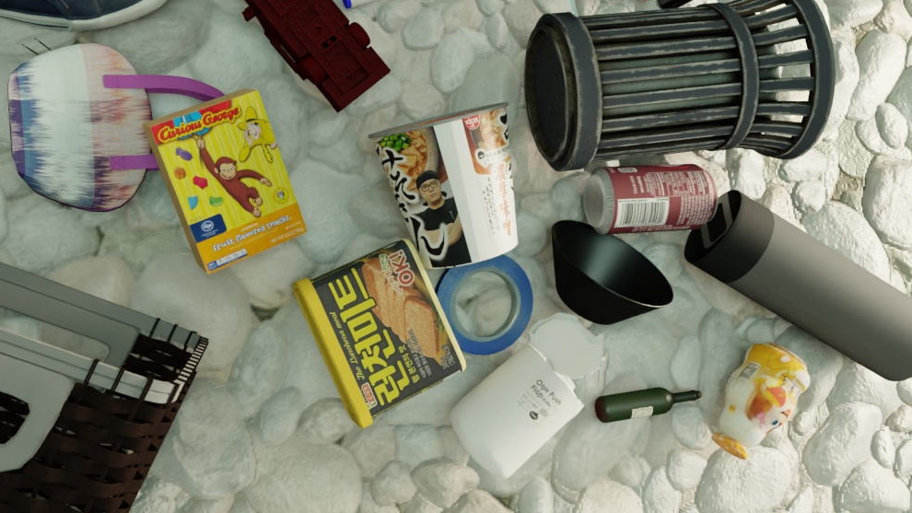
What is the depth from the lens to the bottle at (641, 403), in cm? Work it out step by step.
Opposite edges: (594, 411), (701, 395)
True size across the view ≈ 10.2 cm
Size in the image = √((701 − 594)² + (411 − 395)²) = 108 px
Focal length ≈ 850 px
Distance from the camera = focal length × true size / size in the image = 850 × 10.2 / 108 = 80.3 cm
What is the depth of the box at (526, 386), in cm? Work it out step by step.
Opposite edges: (475, 462), (601, 336)
True size across the view ≈ 15.7 cm
Size in the image = √((601 − 475)² + (462 − 336)²) = 178 px
Distance from the camera = focal length × true size / size in the image = 850 × 15.7 / 178 = 75.0 cm
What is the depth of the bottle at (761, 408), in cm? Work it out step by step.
Opposite edges: (787, 350), (730, 454)
True size across the view ≈ 11.2 cm
Size in the image = √((787 − 730)² + (454 − 350)²) = 119 px
Distance from the camera = focal length × true size / size in the image = 850 × 11.2 / 119 = 80.0 cm
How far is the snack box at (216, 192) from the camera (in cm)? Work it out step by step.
Opposite edges: (197, 104), (256, 254)
True size across the view ≈ 13.2 cm
Size in the image = √((256 − 197)² + (254 − 104)²) = 161 px
Distance from the camera = focal length × true size / size in the image = 850 × 13.2 / 161 = 69.7 cm
